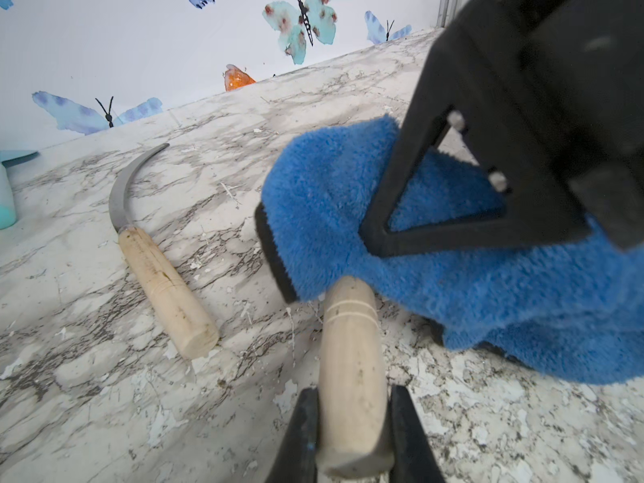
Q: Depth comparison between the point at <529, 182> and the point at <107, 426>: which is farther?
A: the point at <107, 426>
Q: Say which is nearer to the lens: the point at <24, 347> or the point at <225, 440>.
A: the point at <225, 440>
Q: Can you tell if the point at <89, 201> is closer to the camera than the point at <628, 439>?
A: no
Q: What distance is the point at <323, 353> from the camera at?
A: 9.5 centimetres
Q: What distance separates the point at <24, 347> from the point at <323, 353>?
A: 22.6 centimetres
